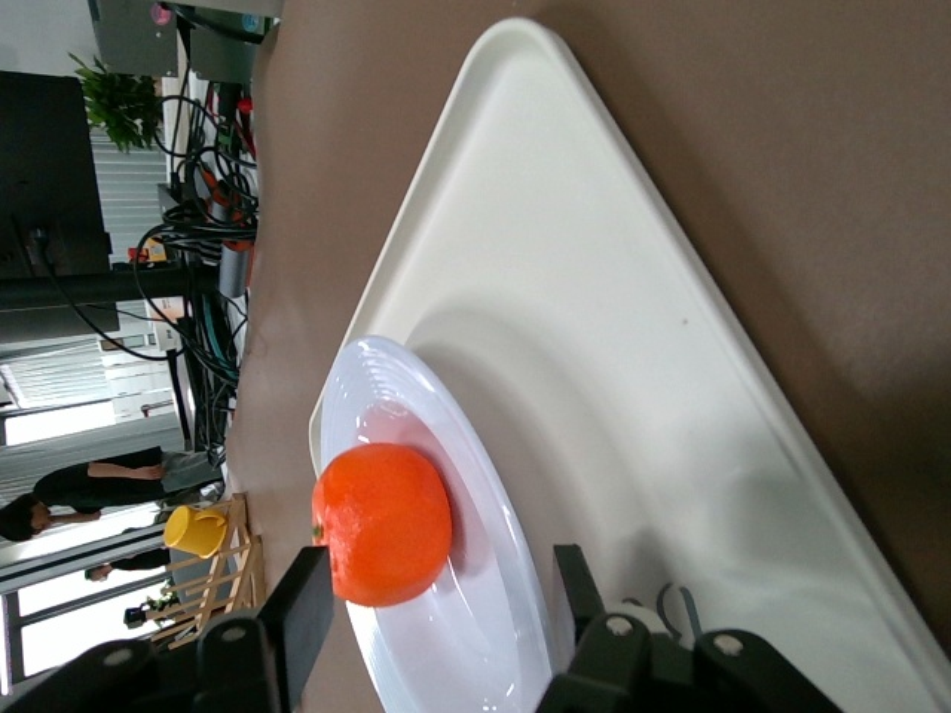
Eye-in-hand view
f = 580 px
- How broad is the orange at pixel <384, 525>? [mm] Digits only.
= 59
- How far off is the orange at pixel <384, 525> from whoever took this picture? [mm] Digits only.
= 231
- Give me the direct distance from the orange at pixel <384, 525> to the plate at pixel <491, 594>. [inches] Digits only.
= 2.1
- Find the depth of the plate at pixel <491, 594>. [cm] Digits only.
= 24.0
